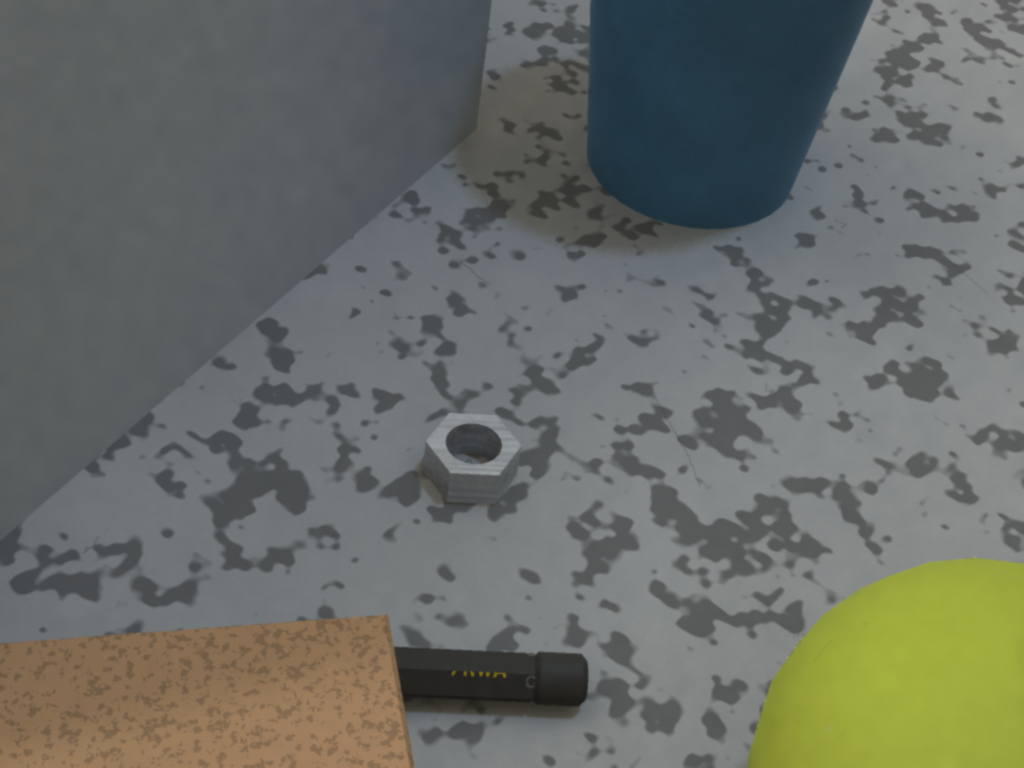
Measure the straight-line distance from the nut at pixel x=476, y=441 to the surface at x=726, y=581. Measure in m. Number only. 0.056
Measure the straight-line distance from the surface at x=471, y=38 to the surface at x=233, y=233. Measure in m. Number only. 0.086
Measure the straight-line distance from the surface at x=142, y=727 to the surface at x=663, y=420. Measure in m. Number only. 0.159
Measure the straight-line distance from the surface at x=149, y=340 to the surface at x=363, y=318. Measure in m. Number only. 0.054
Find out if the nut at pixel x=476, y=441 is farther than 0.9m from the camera No
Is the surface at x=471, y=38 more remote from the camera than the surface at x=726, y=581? Yes
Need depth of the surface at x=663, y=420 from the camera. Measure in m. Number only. 0.391
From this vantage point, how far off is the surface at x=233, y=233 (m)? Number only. 0.374
